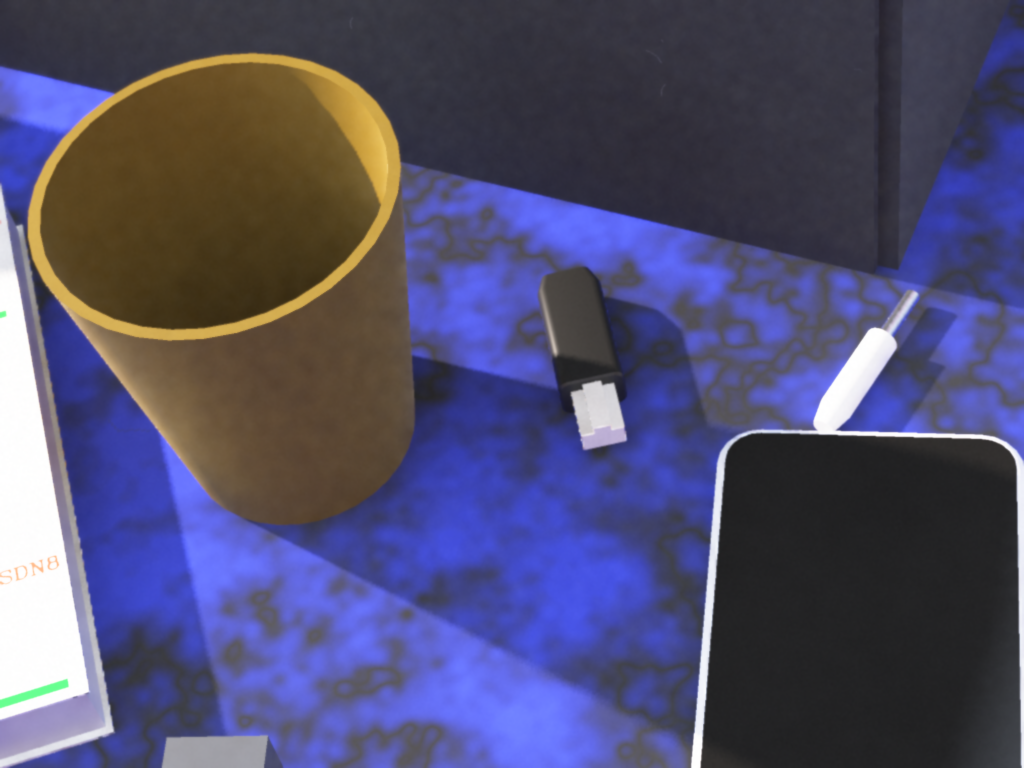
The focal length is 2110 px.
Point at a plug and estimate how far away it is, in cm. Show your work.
Position in the image: (584, 354)
Edge pixels: (553, 365), (617, 350)
Size in the image = √((617 - 553)² + (365 - 350)²) = 66 px
Physical size ≈ 1.8 cm
Depth = focal length · physical size / size in the image = 2110 · 1.8 / 66 = 57.5 cm
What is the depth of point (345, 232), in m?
0.557
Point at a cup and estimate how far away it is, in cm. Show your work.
Position in the image: (234, 241)
Edge pixels: (129, 86), (407, 449)
Size in the image = √((407 - 129)² + (449 - 86)²) = 457 px
Physical size ≈ 12.0 cm
Depth = focal length · physical size / size in the image = 2110 · 12.0 / 457 = 55.4 cm
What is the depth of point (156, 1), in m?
0.620
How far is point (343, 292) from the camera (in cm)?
48.4
